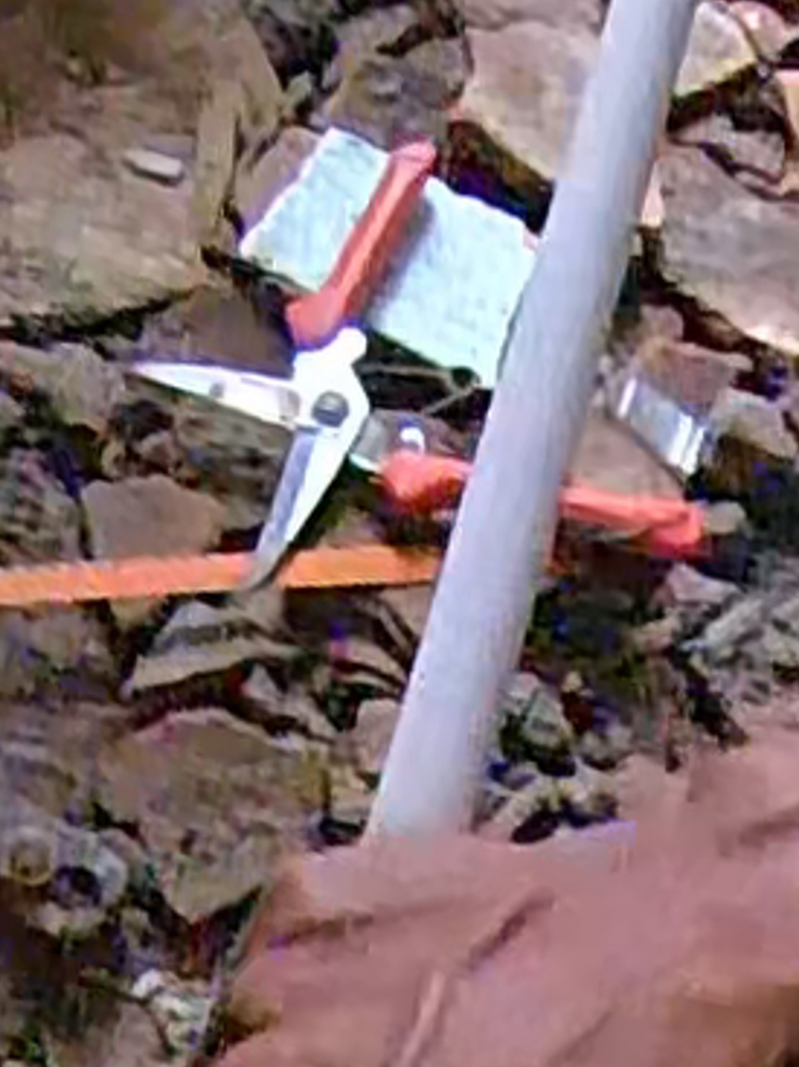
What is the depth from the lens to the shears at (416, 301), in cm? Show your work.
Edge pixels: (344, 131), (600, 538)
True size across the line of sight ≈ 14.9 cm
Size in pixels = sqrt((600 - 344)^2 + (538 - 131)^2) = 481 px
Focal length ≈ 1900 px
Depth = focal length * true size / size in pixels = 1900 * 14.9 / 481 = 58.9 cm
